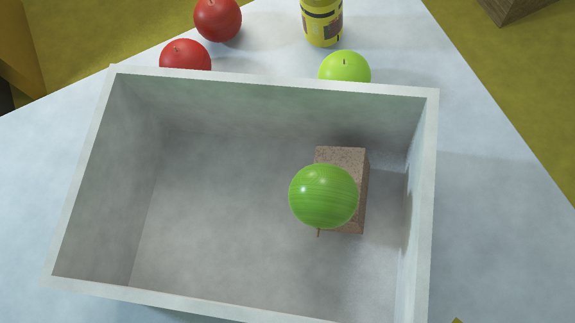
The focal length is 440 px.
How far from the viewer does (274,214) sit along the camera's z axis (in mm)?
606

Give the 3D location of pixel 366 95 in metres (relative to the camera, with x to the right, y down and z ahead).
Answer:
(0.086, -0.072, 0.472)

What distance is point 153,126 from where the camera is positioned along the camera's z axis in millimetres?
619

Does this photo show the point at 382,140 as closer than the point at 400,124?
No

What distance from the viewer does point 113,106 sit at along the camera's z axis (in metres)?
0.518

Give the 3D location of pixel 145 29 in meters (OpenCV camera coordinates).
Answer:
(-0.617, -0.572, 1.890)

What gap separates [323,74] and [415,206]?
24.3 cm

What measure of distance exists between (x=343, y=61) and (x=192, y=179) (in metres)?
0.275

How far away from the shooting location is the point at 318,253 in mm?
581

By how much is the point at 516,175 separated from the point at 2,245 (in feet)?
2.428

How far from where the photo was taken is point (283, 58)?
2.274 feet

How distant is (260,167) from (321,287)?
188mm

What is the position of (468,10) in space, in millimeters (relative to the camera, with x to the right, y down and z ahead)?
(714, -597, 1723)

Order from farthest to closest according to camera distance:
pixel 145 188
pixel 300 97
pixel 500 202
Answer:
pixel 145 188 → pixel 500 202 → pixel 300 97

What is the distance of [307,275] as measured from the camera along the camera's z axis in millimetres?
573

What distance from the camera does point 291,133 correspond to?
0.609 meters

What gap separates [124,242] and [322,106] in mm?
316

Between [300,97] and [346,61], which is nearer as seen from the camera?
[300,97]

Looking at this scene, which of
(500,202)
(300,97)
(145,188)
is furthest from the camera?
(145,188)

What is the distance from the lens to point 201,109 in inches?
22.86

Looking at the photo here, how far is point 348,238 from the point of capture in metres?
0.583

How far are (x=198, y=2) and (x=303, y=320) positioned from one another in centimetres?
49.9

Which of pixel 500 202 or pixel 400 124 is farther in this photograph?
pixel 500 202
